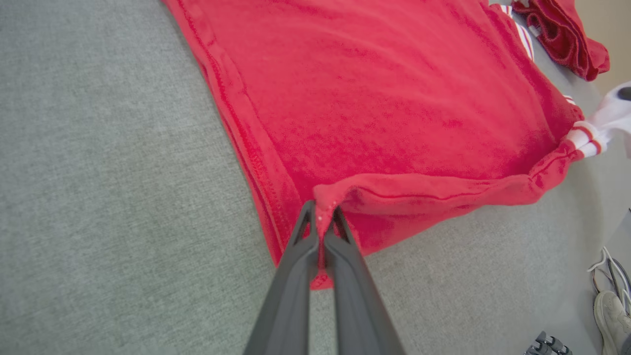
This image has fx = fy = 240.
What's the depth of the surface at (68, 288) in this frame? Report lengths in cm. Round it.
=> 10 cm.
What's the depth of the surface at (358, 160) in this frame? Report lengths in cm. Round it.
=> 16 cm.
What's the depth of the surface at (546, 245) in this frame? Report lengths in cm. Round it.
=> 20 cm.
What's the depth of the surface at (165, 75) in this frame? Report lengths in cm. Round it.
=> 15 cm.
What's the depth of the surface at (192, 233) in this frame? Report lengths in cm. Round it.
=> 12 cm.
What's the depth of the surface at (107, 178) in this frame? Report lengths in cm. Round it.
=> 12 cm.
How far does the camera sit from the surface at (186, 139)? Report lengths in cm. Round it.
=> 14 cm.
Measure the straight-line distance from the surface at (546, 245) to the surface at (186, 139). Report lengths in cm. Round it.
=> 29 cm.
